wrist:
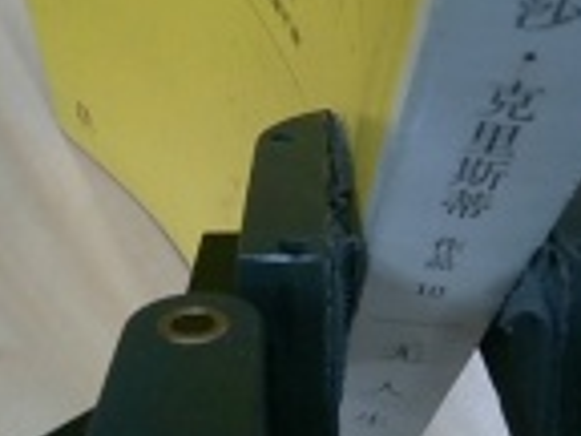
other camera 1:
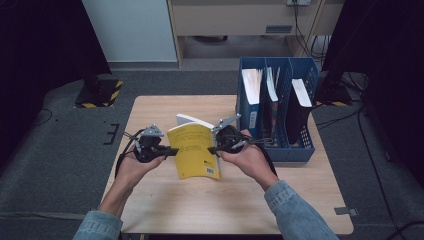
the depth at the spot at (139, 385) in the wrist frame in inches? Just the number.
2.5
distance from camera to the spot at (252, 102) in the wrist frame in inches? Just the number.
6.5
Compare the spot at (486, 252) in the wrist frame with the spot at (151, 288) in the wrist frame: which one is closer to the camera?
spot at (486, 252) in the wrist frame
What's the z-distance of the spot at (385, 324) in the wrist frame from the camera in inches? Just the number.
3.4
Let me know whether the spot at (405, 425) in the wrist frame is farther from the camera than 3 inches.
Yes.
